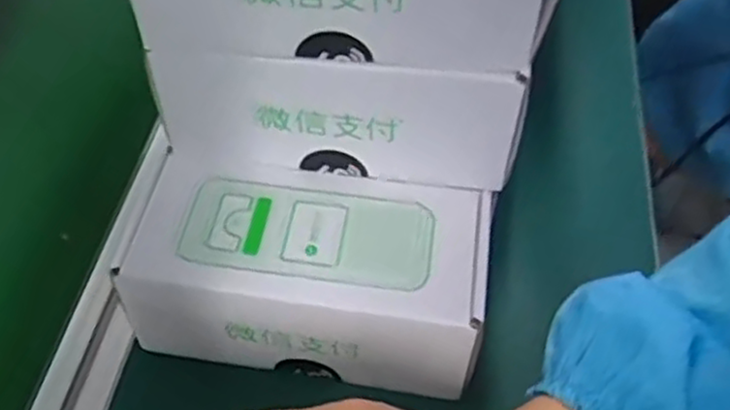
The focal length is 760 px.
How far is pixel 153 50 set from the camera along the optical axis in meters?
0.364

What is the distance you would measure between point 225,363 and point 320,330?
0.258ft

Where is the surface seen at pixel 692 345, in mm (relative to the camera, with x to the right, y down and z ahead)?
(145, 62, 350)

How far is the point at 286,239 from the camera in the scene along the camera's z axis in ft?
1.264

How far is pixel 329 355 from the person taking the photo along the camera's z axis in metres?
0.398

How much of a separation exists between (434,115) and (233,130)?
10.7cm

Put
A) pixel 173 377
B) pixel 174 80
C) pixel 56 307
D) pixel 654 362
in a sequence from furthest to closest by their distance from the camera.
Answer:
pixel 56 307
pixel 173 377
pixel 174 80
pixel 654 362

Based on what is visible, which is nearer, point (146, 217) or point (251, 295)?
point (251, 295)

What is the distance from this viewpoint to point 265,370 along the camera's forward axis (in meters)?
0.426

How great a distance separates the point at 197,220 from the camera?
39.1cm

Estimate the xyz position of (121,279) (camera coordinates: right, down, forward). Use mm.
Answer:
(-121, 37, 370)

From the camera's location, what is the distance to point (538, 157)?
94.7 cm

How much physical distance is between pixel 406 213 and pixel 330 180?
0.049 m

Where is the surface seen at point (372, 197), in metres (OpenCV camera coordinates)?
(0.004, -0.004, 0.419)

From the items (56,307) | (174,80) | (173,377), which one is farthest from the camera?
(56,307)

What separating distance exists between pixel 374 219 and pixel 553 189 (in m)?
0.579

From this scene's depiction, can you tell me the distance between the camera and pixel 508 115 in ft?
1.216

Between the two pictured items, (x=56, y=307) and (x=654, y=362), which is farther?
(x=56, y=307)

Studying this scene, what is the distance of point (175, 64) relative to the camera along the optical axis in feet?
1.210

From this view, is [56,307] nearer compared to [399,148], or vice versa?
[399,148]

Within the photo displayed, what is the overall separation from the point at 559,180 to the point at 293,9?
25.63 inches

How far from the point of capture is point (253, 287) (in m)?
0.367

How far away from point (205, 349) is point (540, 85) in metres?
0.735
